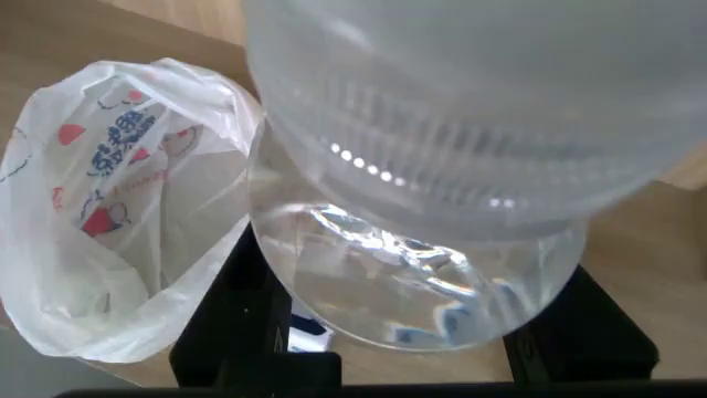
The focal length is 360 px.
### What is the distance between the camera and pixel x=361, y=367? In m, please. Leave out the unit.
0.337

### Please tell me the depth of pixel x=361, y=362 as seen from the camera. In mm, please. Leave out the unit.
339

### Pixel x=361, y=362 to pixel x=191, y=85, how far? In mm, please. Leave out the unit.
358

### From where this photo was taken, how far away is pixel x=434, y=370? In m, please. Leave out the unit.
0.340

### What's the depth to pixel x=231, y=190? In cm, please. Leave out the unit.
46.5

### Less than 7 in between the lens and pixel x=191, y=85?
No.

